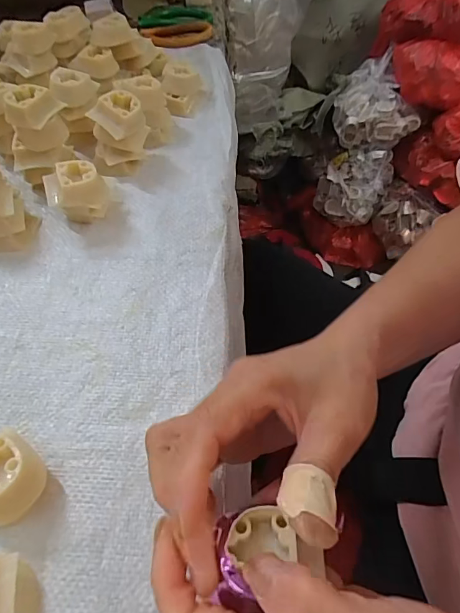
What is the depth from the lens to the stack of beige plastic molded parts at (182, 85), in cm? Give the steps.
Edge pixels: (182, 62), (182, 116)
Actual span across the line of sight ≈ 5.8 cm
Apparent span = 116 − 62 = 54 px
Focal length ≈ 430 px
Distance = focal length × actual span / apparent span = 430 × 5.8 / 54 = 46.2 cm
